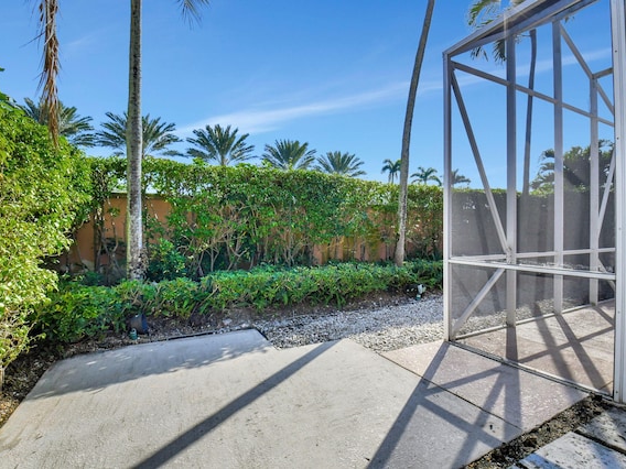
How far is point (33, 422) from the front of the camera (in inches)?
86.9

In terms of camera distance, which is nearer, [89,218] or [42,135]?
[42,135]

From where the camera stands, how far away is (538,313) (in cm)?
391

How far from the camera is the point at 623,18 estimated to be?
7.27 feet

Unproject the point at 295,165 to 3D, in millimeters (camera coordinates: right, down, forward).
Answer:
(-939, -3892, 18295)

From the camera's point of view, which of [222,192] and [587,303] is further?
[222,192]

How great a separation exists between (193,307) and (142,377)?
1.52 metres

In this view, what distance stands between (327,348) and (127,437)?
1951mm

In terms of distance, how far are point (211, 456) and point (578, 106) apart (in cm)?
468

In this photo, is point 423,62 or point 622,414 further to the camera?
point 423,62

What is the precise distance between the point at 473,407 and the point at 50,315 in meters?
3.90

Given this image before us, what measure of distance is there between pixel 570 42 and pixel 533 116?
2.50 ft

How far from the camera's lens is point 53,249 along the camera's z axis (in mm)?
2896

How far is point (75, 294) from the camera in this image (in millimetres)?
3475

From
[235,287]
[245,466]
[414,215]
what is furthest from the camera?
[414,215]

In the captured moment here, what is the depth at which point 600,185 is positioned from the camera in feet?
11.4

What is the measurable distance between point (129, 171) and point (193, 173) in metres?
0.97

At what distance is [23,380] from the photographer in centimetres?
288

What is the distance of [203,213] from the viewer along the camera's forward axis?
5340mm

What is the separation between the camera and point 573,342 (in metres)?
3.27

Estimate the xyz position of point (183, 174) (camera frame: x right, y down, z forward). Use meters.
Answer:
(-2.06, -0.96, 5.27)

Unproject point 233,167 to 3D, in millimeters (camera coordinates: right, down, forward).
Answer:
(-1350, -1136, 5563)

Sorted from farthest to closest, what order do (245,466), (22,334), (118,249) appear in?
(118,249) > (22,334) > (245,466)
